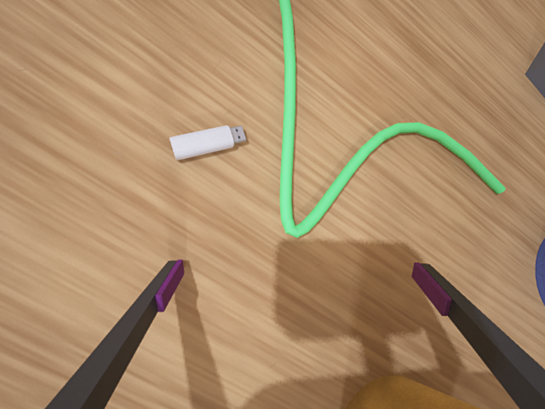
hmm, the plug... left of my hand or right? left
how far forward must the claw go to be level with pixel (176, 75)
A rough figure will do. 0.04 meters
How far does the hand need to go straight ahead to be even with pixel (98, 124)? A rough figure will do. 0.02 meters
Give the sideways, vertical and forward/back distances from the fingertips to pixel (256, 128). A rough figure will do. left: 0.02 meters, up: 0.06 meters, forward: 0.04 meters
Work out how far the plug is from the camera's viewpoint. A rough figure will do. 0.13 meters
